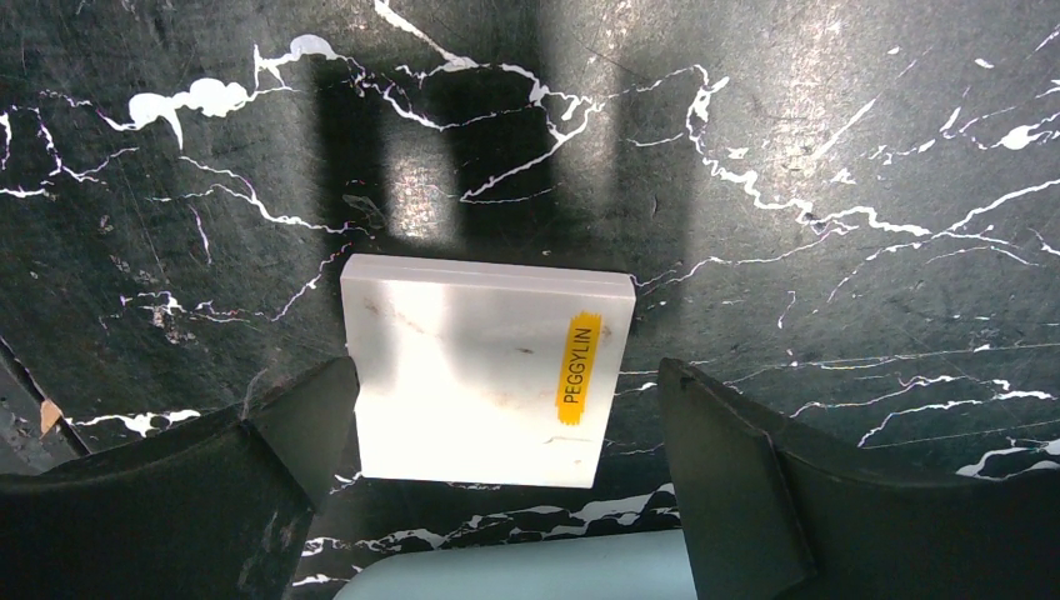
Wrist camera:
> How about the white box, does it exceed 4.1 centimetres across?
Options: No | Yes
Yes
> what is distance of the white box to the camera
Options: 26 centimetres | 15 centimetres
15 centimetres
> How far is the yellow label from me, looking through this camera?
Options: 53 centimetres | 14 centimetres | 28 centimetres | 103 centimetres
14 centimetres
